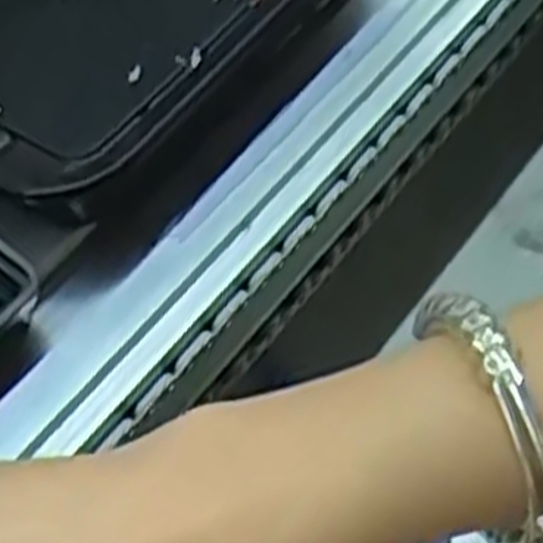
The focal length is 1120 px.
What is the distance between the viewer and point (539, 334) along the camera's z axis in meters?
0.27

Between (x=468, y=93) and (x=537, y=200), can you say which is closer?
(x=468, y=93)

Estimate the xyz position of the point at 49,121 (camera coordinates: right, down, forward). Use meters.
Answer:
(-0.077, -0.052, 0.395)

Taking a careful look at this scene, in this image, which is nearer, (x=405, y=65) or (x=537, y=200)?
(x=405, y=65)

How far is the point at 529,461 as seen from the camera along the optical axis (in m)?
0.23

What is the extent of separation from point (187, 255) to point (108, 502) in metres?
0.15

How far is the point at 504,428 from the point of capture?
0.767ft

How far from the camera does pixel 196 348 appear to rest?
357 mm

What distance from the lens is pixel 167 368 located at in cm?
35.0

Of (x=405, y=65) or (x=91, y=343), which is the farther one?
(x=405, y=65)

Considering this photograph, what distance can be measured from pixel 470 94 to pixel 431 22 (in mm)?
42

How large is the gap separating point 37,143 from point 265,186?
8.0cm

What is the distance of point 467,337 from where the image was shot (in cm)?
24.3

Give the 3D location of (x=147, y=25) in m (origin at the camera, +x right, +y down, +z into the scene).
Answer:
(-0.046, -0.092, 0.423)

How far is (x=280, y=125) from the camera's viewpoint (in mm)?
392

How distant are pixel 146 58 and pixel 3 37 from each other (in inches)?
2.13

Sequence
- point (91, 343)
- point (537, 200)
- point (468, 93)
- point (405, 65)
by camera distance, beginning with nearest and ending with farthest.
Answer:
point (91, 343) < point (405, 65) < point (468, 93) < point (537, 200)

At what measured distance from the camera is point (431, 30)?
425 mm

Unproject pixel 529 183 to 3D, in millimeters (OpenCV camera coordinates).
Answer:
(120, -41, 520)

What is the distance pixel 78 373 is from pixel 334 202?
0.348 ft

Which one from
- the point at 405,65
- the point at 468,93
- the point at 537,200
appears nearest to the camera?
the point at 405,65

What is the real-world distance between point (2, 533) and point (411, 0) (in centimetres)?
27.4

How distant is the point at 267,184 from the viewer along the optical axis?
0.38 metres
